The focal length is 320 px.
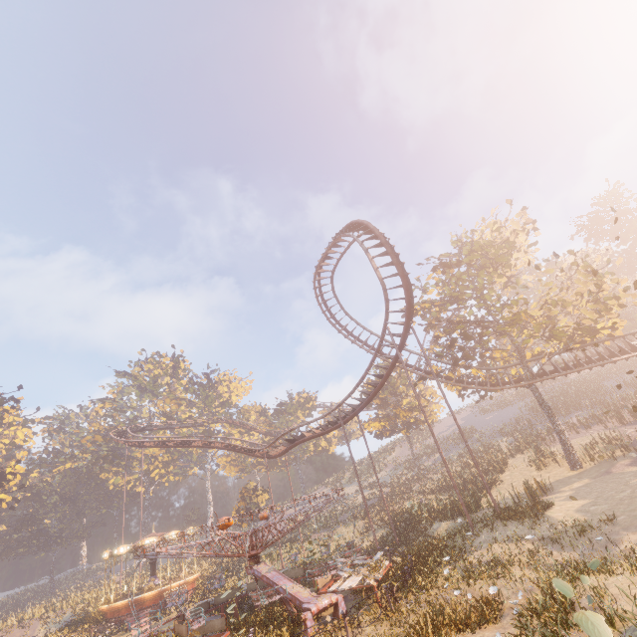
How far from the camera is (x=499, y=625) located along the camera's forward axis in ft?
27.2

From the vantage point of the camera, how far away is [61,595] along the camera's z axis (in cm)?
4906

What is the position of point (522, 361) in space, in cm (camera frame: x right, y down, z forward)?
(1671, 355, 2614)

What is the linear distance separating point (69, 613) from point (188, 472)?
35.3 meters

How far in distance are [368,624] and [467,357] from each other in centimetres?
1971

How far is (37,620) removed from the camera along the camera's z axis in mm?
34219

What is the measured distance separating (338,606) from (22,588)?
95.3 metres

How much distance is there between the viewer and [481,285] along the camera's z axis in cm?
2744

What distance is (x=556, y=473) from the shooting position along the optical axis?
23.6 m

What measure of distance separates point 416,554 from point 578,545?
6.56m

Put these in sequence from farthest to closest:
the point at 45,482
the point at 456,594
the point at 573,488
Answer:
the point at 45,482 > the point at 573,488 > the point at 456,594

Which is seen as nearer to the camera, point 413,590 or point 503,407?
point 413,590

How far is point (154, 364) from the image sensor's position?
7606 centimetres

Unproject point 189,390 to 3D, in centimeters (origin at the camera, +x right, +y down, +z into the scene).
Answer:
(-2744, 1536, 6781)

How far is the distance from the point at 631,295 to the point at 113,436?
5591 cm

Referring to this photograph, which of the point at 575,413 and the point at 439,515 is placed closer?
the point at 439,515

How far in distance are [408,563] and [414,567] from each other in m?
0.29

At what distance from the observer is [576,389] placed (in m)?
47.0

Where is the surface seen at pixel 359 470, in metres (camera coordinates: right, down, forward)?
(8.54, 31.39, 65.88)

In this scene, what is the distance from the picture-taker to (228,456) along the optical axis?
6731 cm

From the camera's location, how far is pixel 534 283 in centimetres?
7244

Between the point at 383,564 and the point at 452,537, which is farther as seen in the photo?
the point at 452,537

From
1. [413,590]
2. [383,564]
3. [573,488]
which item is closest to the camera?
[413,590]
